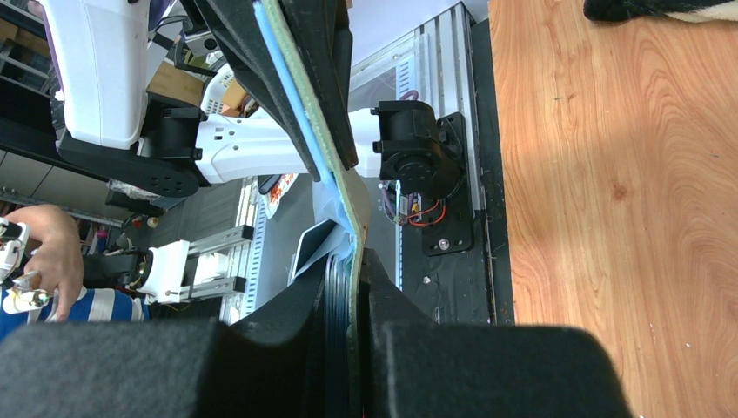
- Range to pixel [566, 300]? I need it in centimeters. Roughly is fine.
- 37cm
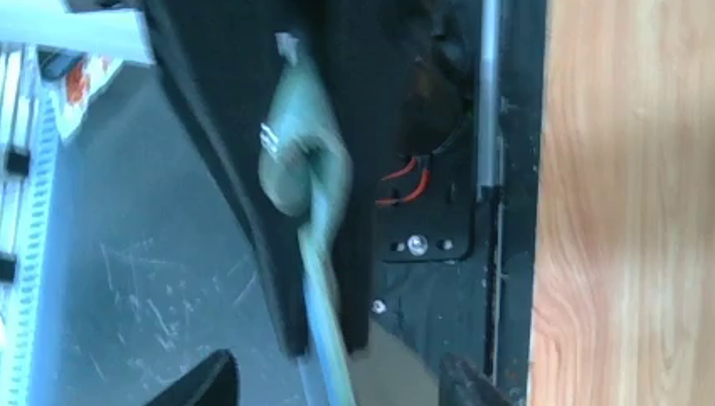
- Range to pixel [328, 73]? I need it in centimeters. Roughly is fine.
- 13cm
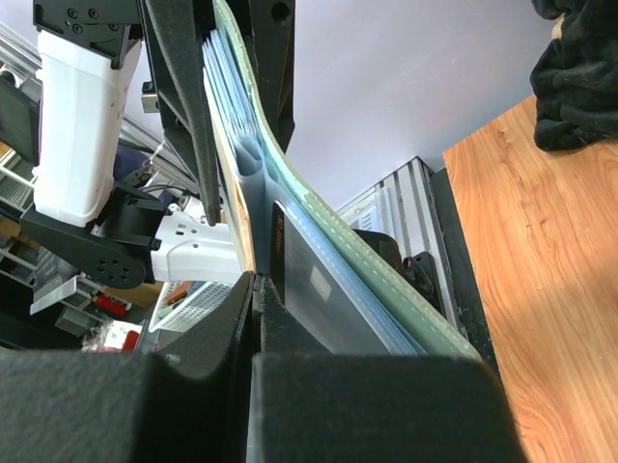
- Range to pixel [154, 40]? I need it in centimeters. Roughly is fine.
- 18cm
